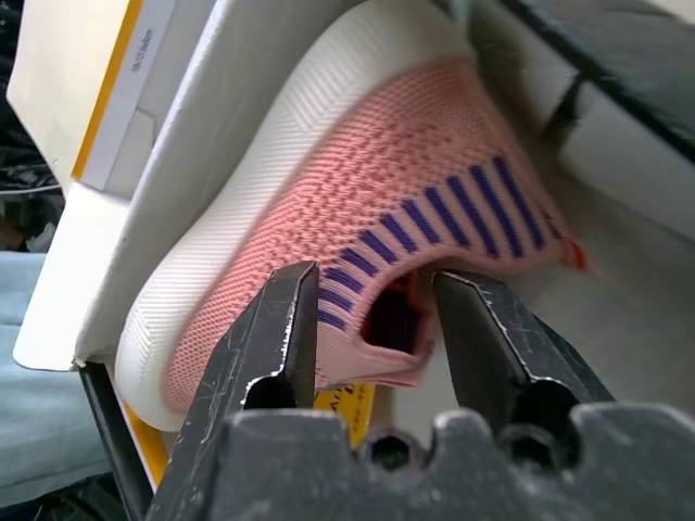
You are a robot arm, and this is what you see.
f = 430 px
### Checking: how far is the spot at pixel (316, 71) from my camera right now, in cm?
10.0 centimetres, roughly.

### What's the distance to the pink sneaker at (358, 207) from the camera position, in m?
0.098 metres, roughly.

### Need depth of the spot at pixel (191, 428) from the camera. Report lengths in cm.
Approximately 5.9 centimetres.

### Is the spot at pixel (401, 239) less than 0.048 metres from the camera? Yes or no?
no

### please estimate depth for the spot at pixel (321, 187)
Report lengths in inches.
3.9 inches.

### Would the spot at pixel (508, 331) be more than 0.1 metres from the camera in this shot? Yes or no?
no

